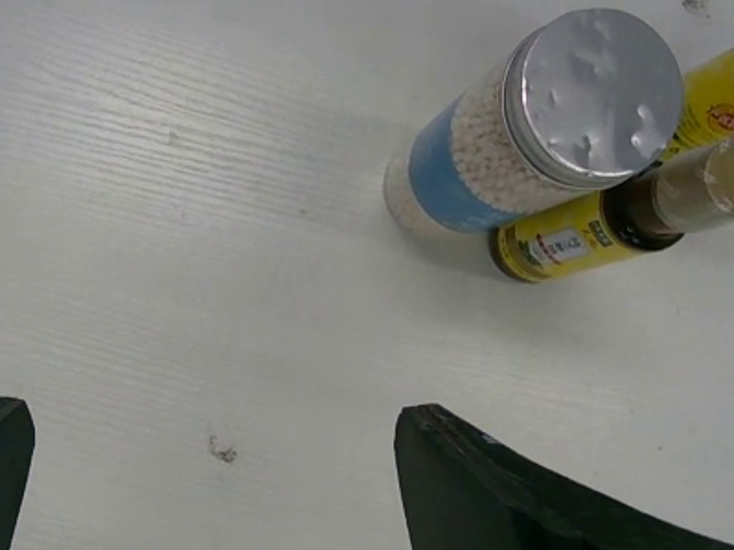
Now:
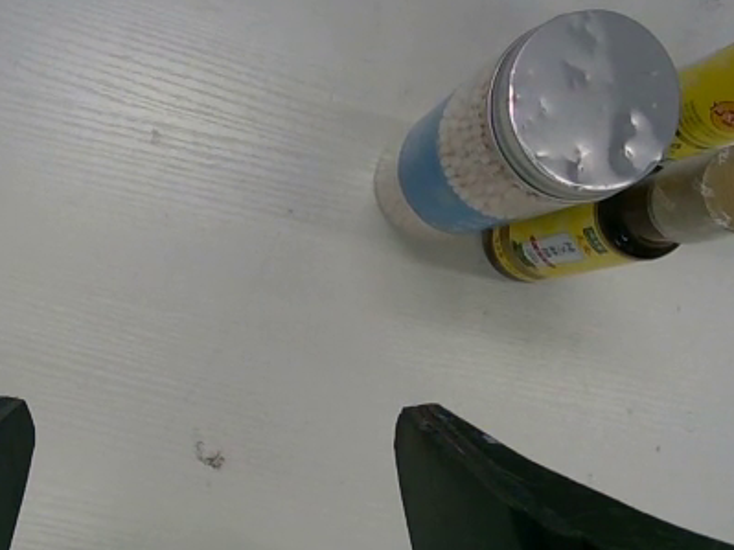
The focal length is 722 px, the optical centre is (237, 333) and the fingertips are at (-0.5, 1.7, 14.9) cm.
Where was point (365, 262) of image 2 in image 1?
[374, 262]
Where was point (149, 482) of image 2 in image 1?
[162, 476]
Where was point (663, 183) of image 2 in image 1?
[666, 174]
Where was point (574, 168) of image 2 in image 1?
[585, 155]
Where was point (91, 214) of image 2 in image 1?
[108, 212]
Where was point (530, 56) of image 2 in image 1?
[542, 49]
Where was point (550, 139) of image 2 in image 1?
[562, 128]
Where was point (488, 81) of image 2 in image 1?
[500, 78]
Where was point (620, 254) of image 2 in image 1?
[626, 246]
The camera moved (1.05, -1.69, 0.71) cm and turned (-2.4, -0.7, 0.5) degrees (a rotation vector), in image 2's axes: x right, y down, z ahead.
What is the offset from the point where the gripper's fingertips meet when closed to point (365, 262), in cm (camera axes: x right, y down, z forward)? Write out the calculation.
In image 1: (374, 262)
Lens distortion: small
Corrected for the turn = (374, 262) rotated by (2.4, 0.7, -0.5) degrees = (383, 230)
Disparity in y = 230 − 262 = -32 px
Pixels from centre = 230 − 333 = -103 px
Depth = (focal length × move down − pixels from centre × move ahead) / disparity = (722 × (-1.69) − (-103) × 0.71) / (-32) = (-1220.18 − (-73.13)) / (-32) = -1147.05 / (-32) = 35.8 cm
Right of the camera = (x − centre x) × depth / focal length = (365 − 237) × 35.8 / 722 = 6.3 cm
Down from the camera = (y − centre y) × depth / focal length = (262 − 333) × 35.8 / 722 = -3.5 cm
From the fingertips = (right, down, depth) − fingertips = (6.3, -3.5, 35.8) − (-0.5, 1.7, 14.9) = (6.8, -5.2, 20.9) cm
Between the fingers? no
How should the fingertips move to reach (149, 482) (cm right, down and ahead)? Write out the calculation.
In image 1: (162, 476)
Lens distortion: small
Corrected for the turn = (162, 476) rotated by (2.4, 0.7, -0.5) degrees = (173, 445)
Disparity in y = 445 − 482 = -37 px
Pixels from centre = 445 − 333 = 112 px
Depth = (focal length × move down − pixels from centre × move ahead) / disparity = (722 × (-1.69) − 112 × 0.71) / (-37) = (-1220.18 − 79.52) / (-37) = -1299.7 / (-37) = 35.1 cm
Right of the camera = (x − centre x) × depth / focal length = (149 − 237) × 35.1 / 722 = -4.3 cm
Down from the camera = (y − centre y) × depth / focal length = (482 − 333) × 35.1 / 722 = 7.2 cm
From the fingertips = (right, down, depth) − fingertips = (-4.3, 7.2, 35.1) − (-0.5, 1.7, 14.9) = (-3.8, 5.5, 20.2) cm
Between the fingers? no
